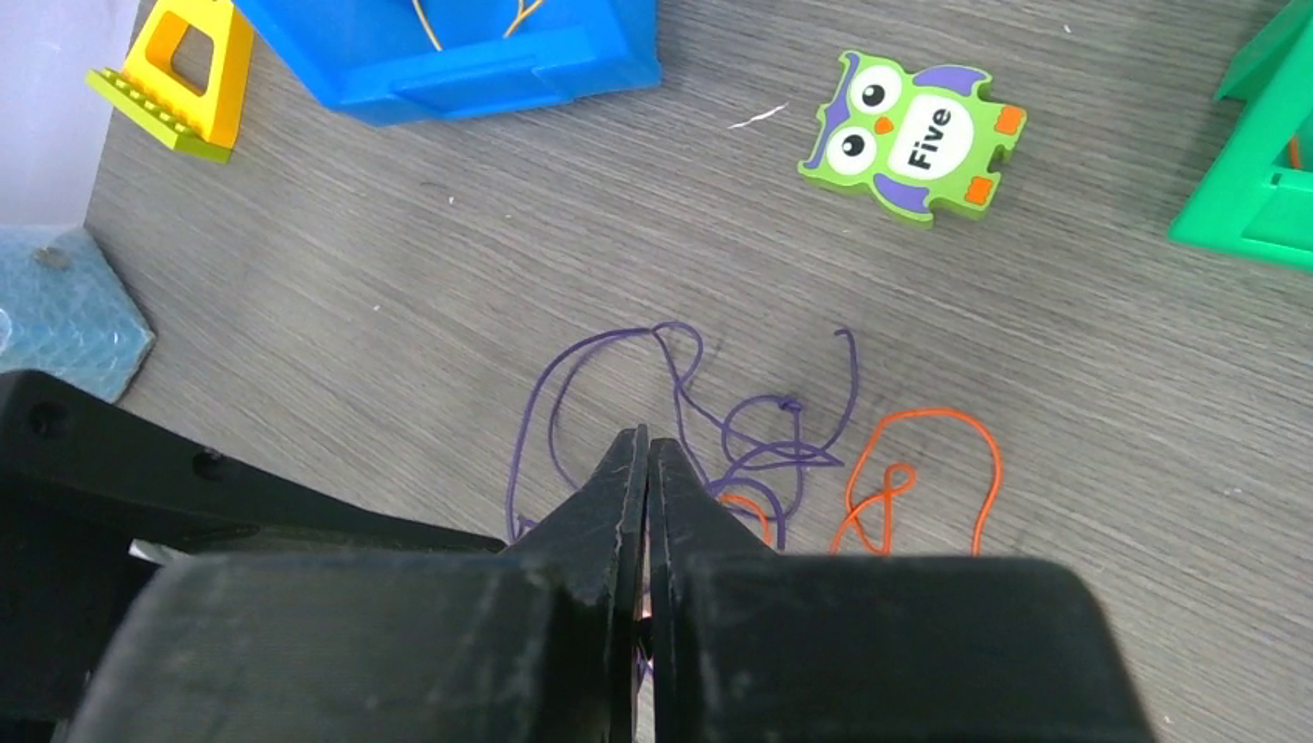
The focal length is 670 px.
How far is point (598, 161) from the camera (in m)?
0.31
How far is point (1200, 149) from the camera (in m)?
0.22
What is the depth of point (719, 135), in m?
0.28
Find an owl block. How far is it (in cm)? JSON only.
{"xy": [914, 140], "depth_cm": 23.8}
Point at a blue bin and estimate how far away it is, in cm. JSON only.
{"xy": [353, 45], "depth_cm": 29.5}
